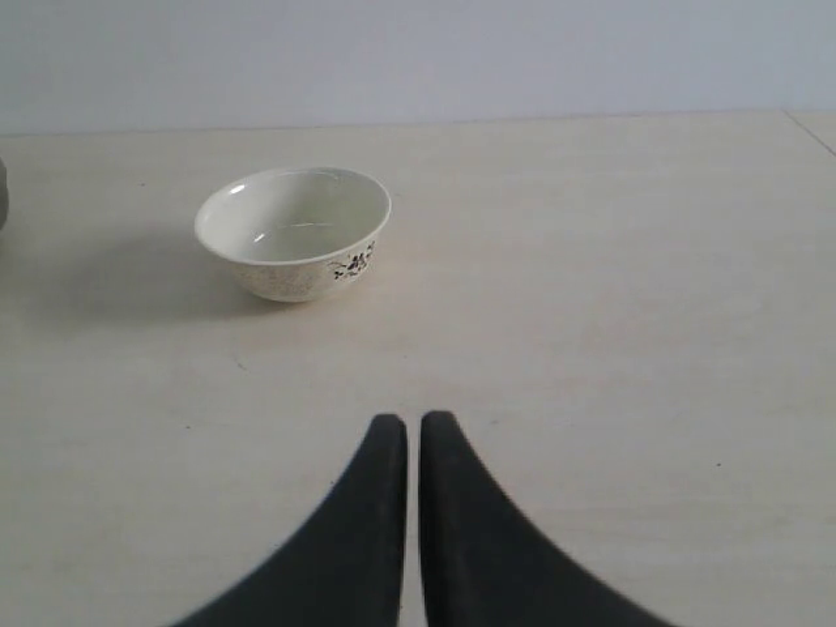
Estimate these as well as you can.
| the white bowl @ (294, 231) depth (from camera) | 47.3 centimeters |
| the white bowl @ (294, 231) width (real) | 11.1 centimeters |
